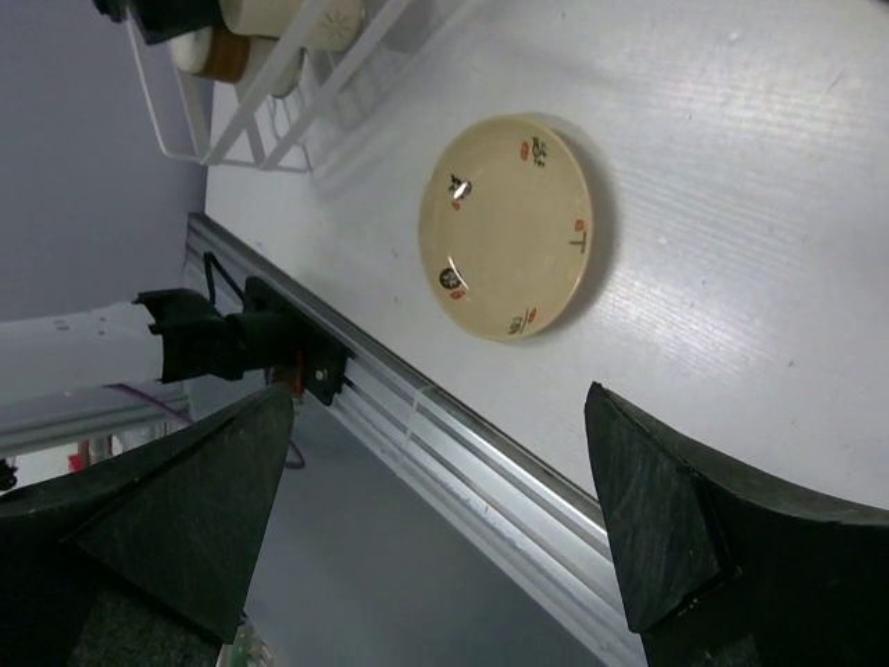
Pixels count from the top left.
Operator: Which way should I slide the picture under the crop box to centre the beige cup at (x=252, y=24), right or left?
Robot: right
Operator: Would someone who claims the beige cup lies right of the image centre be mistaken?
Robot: yes
